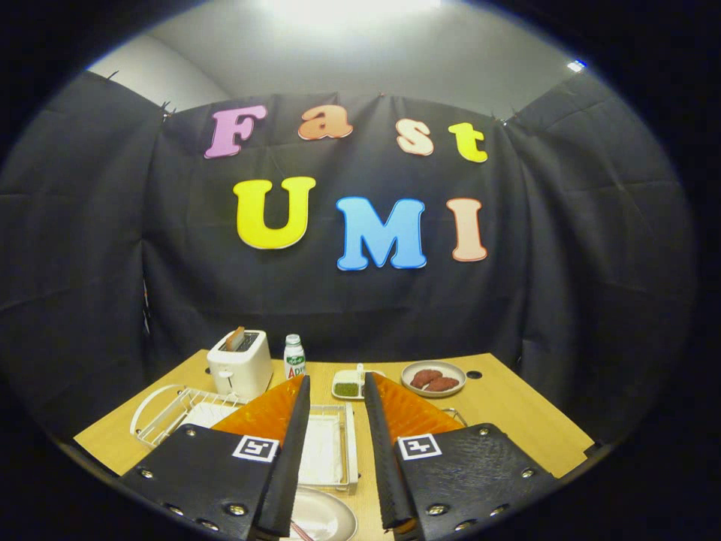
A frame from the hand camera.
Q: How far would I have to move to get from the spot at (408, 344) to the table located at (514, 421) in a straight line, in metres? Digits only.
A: 0.607
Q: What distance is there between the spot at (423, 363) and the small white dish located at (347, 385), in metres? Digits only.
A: 0.257
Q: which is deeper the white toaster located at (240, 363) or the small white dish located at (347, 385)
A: small white dish
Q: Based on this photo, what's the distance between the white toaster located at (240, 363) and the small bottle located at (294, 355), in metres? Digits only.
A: 0.136
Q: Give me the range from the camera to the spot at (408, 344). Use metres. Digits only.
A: 0.958
